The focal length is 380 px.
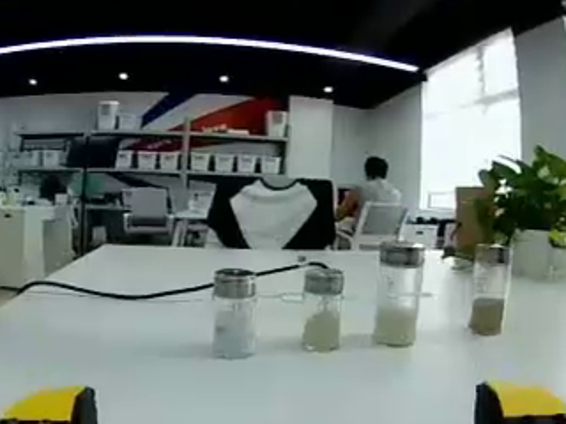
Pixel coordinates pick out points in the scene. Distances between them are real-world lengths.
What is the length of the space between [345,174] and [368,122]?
943 mm

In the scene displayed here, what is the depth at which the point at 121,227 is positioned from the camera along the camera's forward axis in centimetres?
478.3

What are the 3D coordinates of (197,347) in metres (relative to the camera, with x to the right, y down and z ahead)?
(-0.096, 0.150, 0.387)

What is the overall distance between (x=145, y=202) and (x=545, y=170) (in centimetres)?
422.9

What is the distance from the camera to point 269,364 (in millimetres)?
355

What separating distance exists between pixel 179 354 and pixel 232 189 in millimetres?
1070

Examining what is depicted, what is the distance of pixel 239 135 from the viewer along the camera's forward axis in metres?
5.137

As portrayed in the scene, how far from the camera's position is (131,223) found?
4.082 meters

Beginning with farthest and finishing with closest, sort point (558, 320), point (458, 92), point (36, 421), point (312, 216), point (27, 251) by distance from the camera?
point (458, 92) > point (27, 251) > point (312, 216) > point (558, 320) > point (36, 421)

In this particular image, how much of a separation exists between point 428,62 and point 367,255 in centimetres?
379.8

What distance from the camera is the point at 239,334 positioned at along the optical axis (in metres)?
0.365

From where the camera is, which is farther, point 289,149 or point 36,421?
point 289,149

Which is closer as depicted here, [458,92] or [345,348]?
[345,348]

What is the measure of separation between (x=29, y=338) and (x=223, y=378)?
23.7 cm

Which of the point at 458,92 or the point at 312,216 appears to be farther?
the point at 458,92

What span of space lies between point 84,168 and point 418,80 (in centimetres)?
409.7

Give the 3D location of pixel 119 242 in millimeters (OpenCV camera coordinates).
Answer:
(-2240, 407, 4739)

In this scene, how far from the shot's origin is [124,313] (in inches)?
18.75

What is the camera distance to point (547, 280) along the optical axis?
807mm

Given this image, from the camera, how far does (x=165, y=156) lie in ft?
16.361

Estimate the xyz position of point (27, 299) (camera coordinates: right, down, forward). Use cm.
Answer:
(-40.1, 13.2, 47.1)

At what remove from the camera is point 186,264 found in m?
0.894

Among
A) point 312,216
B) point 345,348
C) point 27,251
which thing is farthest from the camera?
point 27,251
